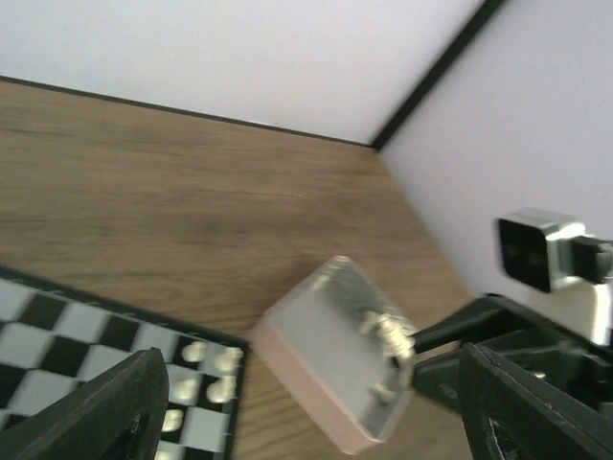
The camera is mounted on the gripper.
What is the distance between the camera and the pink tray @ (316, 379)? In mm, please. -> 370 mm
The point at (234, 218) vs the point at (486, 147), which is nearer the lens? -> the point at (234, 218)
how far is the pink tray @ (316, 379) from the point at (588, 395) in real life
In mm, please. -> 231 mm
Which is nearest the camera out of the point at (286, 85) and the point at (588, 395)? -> the point at (588, 395)
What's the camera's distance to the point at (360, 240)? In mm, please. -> 642 mm
